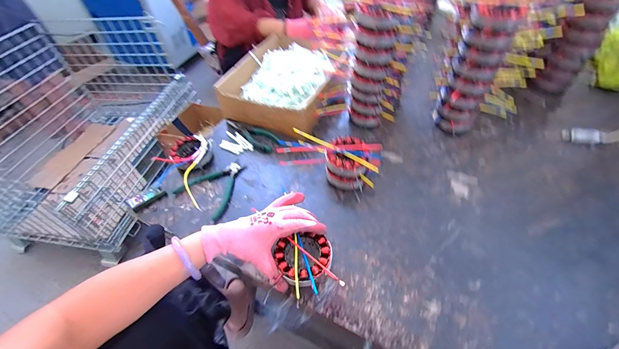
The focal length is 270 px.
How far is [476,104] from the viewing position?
0.594 meters

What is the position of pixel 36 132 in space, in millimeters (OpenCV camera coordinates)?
(-1320, -204, 1308)

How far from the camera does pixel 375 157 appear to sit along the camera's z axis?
1.833ft

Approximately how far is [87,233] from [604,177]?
138.6cm

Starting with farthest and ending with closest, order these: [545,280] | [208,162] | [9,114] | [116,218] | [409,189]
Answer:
[9,114]
[116,218]
[208,162]
[409,189]
[545,280]

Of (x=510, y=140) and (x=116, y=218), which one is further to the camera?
(x=116, y=218)

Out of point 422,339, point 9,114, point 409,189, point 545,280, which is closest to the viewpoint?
point 422,339

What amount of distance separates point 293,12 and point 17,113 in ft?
4.401

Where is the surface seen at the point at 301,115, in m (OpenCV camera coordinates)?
(-0.018, -0.128, 0.597)

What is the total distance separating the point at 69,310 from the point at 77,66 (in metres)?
1.530

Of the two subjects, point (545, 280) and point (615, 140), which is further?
point (615, 140)

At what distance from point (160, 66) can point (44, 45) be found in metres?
0.534

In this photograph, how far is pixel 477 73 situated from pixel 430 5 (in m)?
0.602

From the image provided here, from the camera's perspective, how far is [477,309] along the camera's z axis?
1.292 ft

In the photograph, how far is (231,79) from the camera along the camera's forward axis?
698mm

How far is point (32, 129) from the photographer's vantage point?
4.280ft

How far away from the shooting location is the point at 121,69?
1334 millimetres

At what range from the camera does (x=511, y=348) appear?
36.0 centimetres

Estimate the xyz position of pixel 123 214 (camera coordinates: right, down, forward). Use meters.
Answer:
(-0.706, 0.151, 1.032)

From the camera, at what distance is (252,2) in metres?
0.979

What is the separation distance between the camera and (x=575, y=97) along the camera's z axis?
74.2 cm

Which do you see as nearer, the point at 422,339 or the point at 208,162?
the point at 422,339

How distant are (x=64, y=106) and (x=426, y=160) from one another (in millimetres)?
1708
